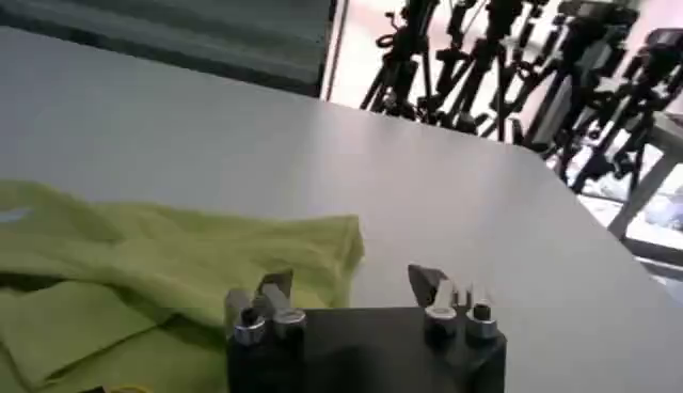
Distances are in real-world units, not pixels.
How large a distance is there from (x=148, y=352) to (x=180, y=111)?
14.33 inches

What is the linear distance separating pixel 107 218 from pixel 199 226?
67 mm

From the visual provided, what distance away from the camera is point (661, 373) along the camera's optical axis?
0.908ft

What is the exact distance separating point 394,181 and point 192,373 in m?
0.312

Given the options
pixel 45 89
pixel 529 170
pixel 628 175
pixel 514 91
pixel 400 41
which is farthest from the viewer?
pixel 514 91

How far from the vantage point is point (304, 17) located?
4.170 ft

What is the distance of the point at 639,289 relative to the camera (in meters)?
0.363

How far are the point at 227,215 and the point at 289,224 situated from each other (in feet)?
0.183

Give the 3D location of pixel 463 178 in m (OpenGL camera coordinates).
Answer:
(0.165, 0.034, -0.494)

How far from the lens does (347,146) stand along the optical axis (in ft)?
1.632

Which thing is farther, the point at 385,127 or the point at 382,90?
the point at 382,90

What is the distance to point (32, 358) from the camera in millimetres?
181

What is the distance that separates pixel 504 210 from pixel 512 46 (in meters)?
1.032

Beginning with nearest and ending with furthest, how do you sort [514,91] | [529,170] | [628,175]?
[529,170]
[628,175]
[514,91]

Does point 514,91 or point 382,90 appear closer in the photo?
point 382,90

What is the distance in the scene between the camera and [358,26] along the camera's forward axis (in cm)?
131.4

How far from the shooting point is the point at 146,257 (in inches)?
9.60

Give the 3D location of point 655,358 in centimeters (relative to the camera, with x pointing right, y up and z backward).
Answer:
(25.5, -12.7, -28.8)

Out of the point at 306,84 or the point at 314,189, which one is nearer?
the point at 314,189

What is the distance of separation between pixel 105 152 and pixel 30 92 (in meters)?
0.178

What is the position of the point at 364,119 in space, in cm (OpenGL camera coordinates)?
(3.2, 14.4, -60.6)

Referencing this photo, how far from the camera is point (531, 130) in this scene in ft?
4.056

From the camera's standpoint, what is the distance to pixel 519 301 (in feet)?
1.016
